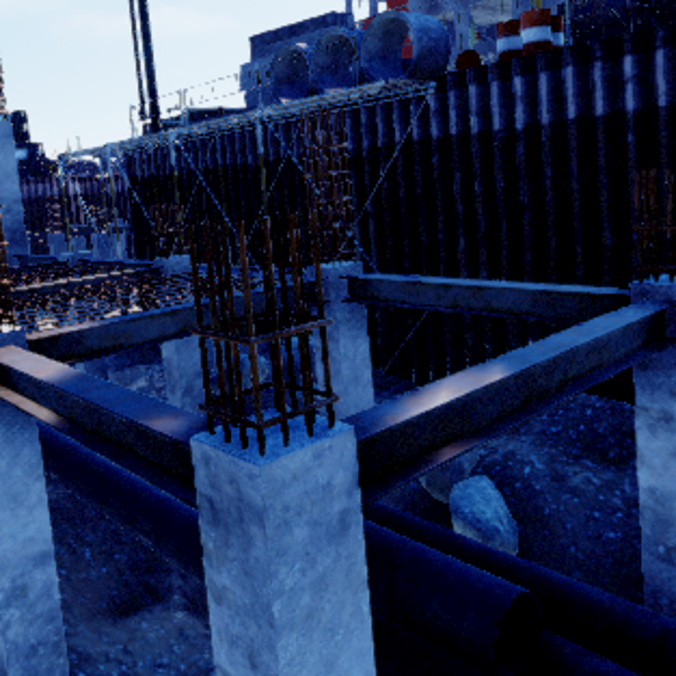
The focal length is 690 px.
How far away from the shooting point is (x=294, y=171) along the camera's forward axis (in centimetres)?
1729

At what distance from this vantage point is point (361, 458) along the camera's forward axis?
4101 mm

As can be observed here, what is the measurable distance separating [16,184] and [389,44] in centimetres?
1262

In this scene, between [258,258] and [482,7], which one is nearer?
[258,258]

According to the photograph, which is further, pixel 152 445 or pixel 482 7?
pixel 482 7

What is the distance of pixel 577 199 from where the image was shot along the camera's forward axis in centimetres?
1177

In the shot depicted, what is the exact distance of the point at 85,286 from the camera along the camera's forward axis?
1261cm

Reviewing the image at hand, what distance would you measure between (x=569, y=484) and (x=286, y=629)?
314 inches

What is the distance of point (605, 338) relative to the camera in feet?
19.6

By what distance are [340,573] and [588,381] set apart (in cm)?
293

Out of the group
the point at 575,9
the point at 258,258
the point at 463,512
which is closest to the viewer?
the point at 463,512

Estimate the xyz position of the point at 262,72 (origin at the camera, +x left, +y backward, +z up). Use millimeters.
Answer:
(2558, -22256, 9026)

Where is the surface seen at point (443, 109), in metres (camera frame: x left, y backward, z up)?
(-2.13, -13.48, 4.67)

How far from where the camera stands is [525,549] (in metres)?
9.71

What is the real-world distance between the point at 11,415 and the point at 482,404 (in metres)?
5.05

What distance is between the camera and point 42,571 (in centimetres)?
778

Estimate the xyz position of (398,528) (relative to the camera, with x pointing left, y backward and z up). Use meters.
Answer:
(-0.70, -8.52, -2.16)

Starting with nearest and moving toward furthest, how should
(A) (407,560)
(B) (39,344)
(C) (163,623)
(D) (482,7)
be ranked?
(A) (407,560) < (B) (39,344) < (C) (163,623) < (D) (482,7)

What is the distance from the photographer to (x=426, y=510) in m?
10.9

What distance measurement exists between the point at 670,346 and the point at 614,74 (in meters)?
6.17

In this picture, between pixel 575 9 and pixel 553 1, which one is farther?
pixel 553 1

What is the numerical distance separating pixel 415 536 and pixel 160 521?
10.9 ft

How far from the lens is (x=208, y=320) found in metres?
9.11
